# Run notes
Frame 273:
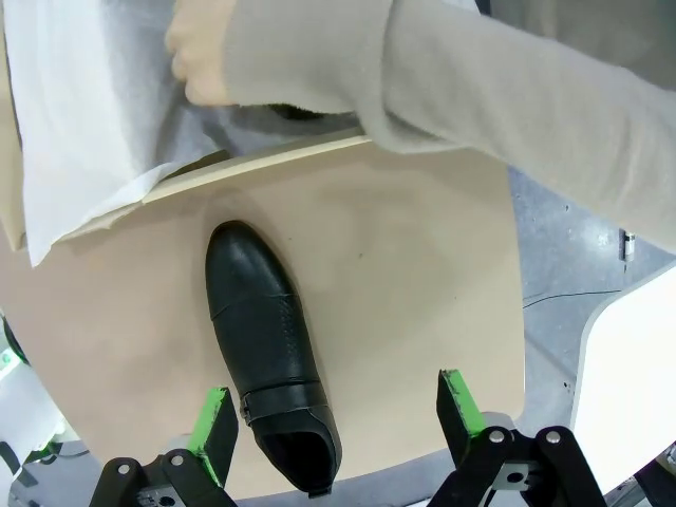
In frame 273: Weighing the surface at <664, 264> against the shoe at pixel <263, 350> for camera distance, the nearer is the shoe at pixel <263, 350>.
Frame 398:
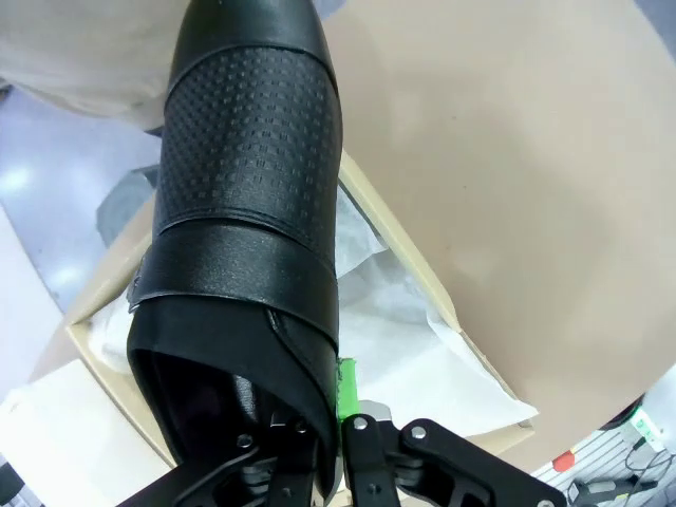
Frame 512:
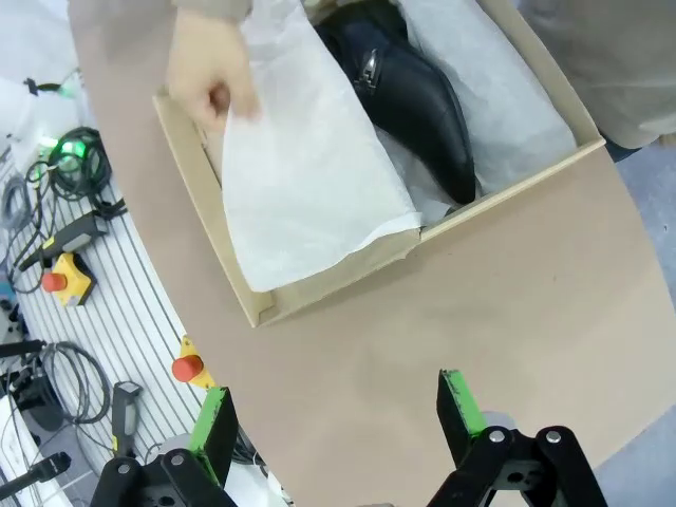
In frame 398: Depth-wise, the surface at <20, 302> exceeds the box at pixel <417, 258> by 143.0 cm.
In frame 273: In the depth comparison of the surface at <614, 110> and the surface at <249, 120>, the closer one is the surface at <614, 110>.
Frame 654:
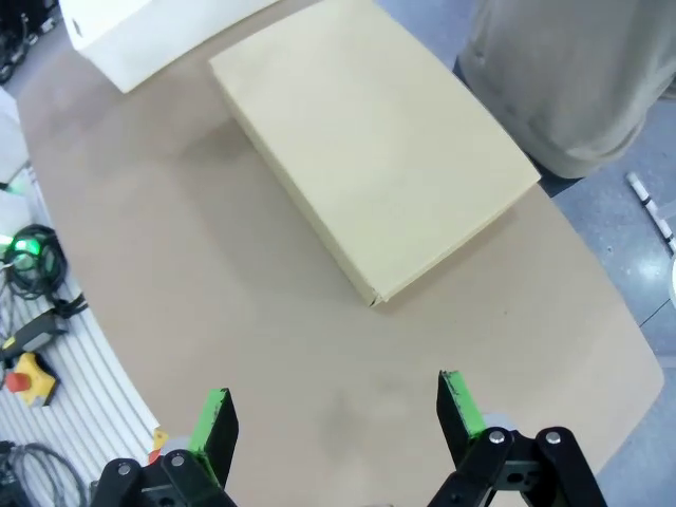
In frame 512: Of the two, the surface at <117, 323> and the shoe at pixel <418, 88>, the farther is the surface at <117, 323>.
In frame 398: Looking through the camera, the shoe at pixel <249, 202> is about 10.4 cm away.
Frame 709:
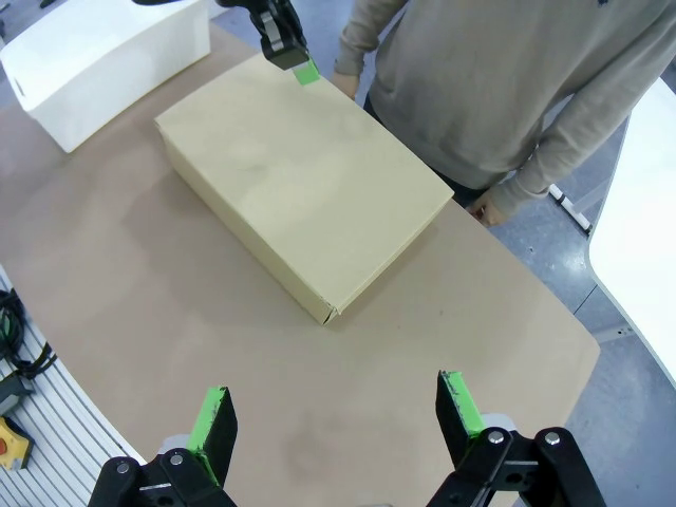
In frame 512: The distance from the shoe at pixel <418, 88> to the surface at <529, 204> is 19.3 cm.
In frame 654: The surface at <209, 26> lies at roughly 52.4 cm from the camera.
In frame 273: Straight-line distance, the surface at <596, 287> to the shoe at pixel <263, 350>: 164.8 cm.
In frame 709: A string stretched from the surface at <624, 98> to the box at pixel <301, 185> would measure 46.5 cm.
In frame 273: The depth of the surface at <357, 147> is 32.9 cm.
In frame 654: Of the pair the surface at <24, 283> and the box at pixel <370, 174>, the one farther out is the surface at <24, 283>.
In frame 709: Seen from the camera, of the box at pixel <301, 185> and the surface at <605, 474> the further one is the surface at <605, 474>.
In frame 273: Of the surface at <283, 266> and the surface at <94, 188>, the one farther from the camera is the surface at <283, 266>.
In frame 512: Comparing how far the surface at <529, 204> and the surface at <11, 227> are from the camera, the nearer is the surface at <529, 204>.
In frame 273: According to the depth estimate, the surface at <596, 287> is 142.3 cm from the camera.
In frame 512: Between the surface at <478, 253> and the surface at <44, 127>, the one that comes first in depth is the surface at <478, 253>.
